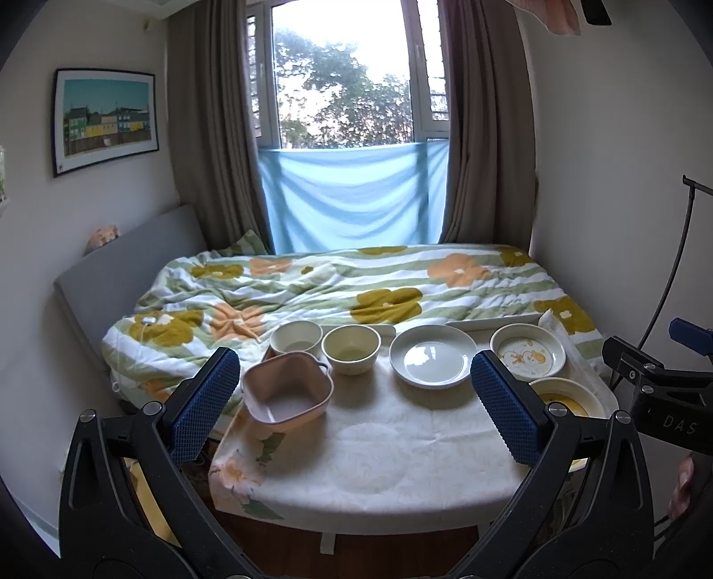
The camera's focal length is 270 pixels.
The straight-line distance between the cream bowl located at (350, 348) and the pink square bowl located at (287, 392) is 174 mm.
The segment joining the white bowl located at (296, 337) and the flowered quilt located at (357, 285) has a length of 683 mm.
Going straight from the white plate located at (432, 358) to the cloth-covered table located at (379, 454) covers 265 mm.
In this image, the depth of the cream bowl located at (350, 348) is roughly 605 mm.
